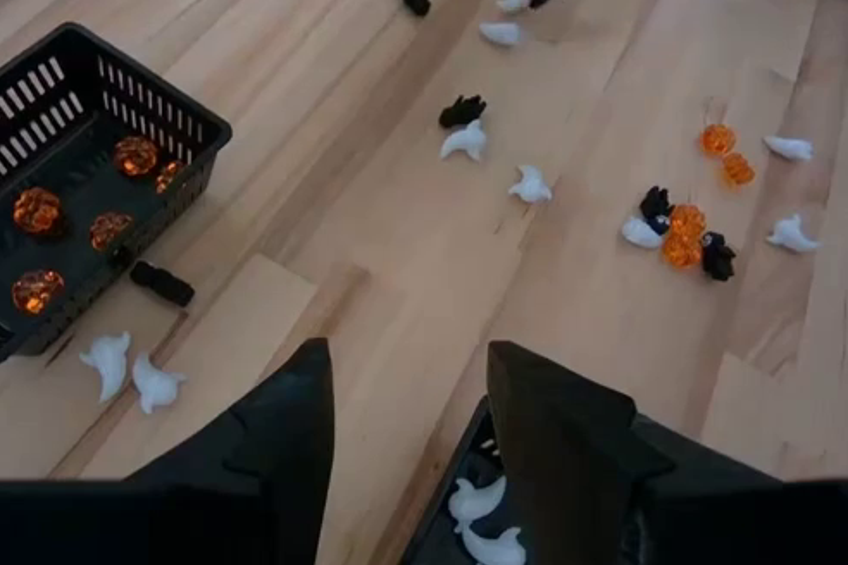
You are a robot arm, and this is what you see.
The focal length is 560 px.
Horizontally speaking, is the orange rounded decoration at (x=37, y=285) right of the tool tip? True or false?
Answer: false
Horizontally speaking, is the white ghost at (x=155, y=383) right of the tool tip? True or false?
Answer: false
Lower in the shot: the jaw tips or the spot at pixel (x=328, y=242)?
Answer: the jaw tips
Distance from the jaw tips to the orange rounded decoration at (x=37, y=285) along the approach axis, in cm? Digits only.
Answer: 16.7
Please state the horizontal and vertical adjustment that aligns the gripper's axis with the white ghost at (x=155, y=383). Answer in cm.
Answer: 11.8 to the left / 9.0 down
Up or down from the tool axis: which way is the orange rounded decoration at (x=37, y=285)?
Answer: down
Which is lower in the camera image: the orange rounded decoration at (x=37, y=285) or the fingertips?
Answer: the fingertips
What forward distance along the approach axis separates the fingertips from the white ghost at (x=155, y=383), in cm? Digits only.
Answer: 14.4
